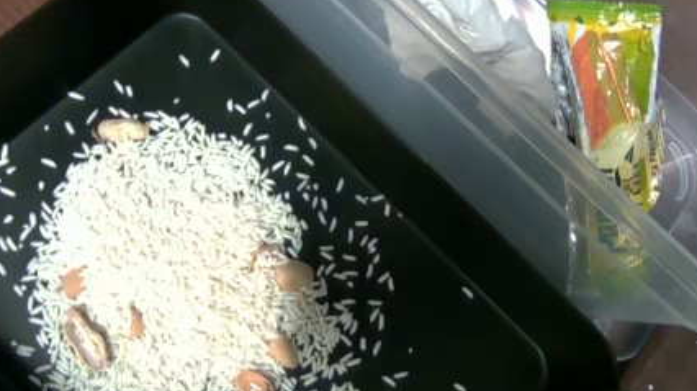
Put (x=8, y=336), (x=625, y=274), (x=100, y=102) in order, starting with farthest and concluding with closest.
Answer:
(x=100, y=102) → (x=8, y=336) → (x=625, y=274)

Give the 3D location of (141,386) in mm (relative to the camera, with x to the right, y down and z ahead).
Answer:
(-85, 79, 213)

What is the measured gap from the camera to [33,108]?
23.1 cm

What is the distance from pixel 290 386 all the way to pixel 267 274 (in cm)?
4.9

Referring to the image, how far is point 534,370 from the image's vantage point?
241 millimetres

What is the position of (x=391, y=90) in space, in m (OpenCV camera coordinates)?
(0.017, -0.039, 0.205)

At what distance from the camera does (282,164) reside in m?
0.25

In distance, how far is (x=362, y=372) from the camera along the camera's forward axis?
229mm

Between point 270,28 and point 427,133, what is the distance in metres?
0.08

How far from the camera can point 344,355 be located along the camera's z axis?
0.753ft

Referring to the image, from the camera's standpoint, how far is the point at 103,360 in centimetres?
21.3

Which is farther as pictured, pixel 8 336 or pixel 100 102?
pixel 100 102

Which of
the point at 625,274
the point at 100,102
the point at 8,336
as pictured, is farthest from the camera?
the point at 100,102

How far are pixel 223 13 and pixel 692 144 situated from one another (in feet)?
0.82

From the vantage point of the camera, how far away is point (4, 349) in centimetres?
21.1

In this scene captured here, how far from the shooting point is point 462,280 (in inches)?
9.70

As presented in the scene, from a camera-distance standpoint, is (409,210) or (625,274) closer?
(625,274)

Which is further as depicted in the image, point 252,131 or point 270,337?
point 252,131

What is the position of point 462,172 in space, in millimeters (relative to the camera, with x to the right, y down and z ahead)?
(45, -9, 212)

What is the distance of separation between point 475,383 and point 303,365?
79 millimetres

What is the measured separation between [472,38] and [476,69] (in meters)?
0.09

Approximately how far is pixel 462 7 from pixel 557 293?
0.426ft

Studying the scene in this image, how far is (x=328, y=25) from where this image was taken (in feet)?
0.66
